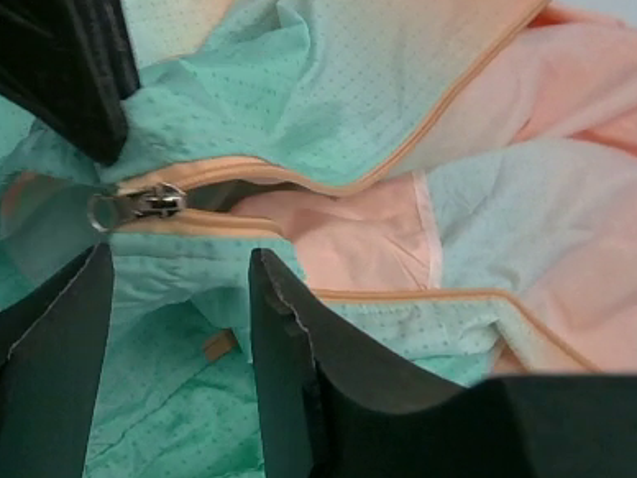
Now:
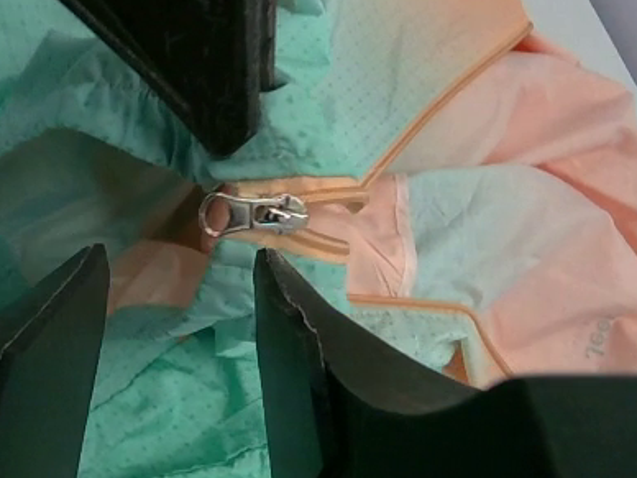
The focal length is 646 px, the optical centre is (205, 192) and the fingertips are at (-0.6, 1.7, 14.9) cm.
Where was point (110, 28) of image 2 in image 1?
out of view
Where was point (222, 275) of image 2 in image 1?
[123, 264]
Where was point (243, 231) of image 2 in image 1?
[131, 222]
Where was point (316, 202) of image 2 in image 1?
[197, 186]
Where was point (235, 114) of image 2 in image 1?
[99, 123]
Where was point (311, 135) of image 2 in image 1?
[177, 126]
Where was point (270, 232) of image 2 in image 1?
[156, 219]
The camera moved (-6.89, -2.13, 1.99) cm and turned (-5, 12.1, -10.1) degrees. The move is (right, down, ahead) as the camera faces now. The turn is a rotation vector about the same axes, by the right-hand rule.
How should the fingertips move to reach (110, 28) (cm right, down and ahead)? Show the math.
Same point in image 1: out of view, so can't triangulate
Estimated depth ≈ 15.7 cm
Right of the camera = (x - centre x) * depth / focal length = (110 - 205) * 15.7 / 646 = -2.3 cm
Down from the camera = (y - centre y) * depth / focal length = (28 - 192) * 15.7 / 646 = -4.0 cm
Offset = (right, down, depth) - fingertips = (-2.3, -4.0, 15.7) - (-0.6, 1.7, 14.9) = (-1.7, -5.7, 0.8) cm
Between the fingers? no
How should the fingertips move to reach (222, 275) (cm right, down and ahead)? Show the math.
Same point in image 1: (123, 264)
Lens distortion: small
Without the rotation = (123, 264) rotated by (5, -12.1, 10.1) degrees = (-27, 181)
Disparity in x = -27 - 222 = -249 px
Pixels from centre = -27 - 205 = -232 px
Depth = (focal length * move right - pixels from centre * move ahead) / disparity = (646 * (-6.89) - (-232) * 1.99) / (-249) = (-4450.94 - (-461.68)) / (-249) = -3989.26 / (-249) = 16.0 cm
Right of the camera = (x - centre x) * depth / focal length = (222 - 205) * 16.0 / 646 = 0.4 cm
Down from the camera = (y - centre y) * depth / focal length = (275 - 192) * 16.0 / 646 = 2.1 cm
Offset = (right, down, depth) - fingertips = (0.4, 2.1, 16.0) - (-0.6, 1.7, 14.9) = (1.0, 0.4, 1.1) cm
Between the fingers? maybe
